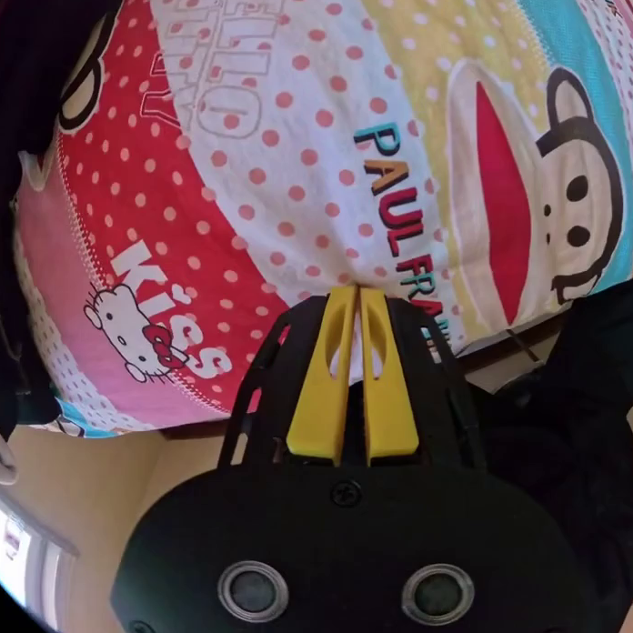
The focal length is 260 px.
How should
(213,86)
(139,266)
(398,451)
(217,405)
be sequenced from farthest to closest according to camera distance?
(217,405)
(139,266)
(213,86)
(398,451)

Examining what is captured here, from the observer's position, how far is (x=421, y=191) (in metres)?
0.110

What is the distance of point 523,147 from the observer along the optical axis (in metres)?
0.093

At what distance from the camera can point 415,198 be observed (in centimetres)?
11.2

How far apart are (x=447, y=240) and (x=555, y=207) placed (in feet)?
0.281

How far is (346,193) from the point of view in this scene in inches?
4.39

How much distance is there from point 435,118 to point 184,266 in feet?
0.491

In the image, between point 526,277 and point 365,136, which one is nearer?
point 365,136

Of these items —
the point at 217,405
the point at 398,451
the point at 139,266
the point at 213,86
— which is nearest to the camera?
the point at 398,451

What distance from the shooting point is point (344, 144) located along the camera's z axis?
10.0cm

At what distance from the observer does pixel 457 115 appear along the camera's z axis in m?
0.089

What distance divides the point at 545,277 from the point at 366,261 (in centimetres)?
13.9

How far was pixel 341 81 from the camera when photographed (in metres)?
0.085

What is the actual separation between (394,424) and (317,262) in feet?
0.289

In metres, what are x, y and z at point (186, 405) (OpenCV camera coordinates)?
(-0.114, 0.077, 0.205)

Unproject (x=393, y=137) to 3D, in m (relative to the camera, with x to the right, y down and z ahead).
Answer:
(0.033, -0.082, 0.097)

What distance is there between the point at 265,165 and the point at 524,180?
143mm

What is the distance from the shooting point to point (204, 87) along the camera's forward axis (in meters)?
0.088

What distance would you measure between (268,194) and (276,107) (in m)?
0.041

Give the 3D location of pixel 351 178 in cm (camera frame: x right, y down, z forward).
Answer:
(1.5, -6.4, 10.8)

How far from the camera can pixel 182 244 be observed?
12.6 cm

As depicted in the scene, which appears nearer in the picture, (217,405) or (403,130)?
(403,130)

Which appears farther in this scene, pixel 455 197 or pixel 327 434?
pixel 455 197
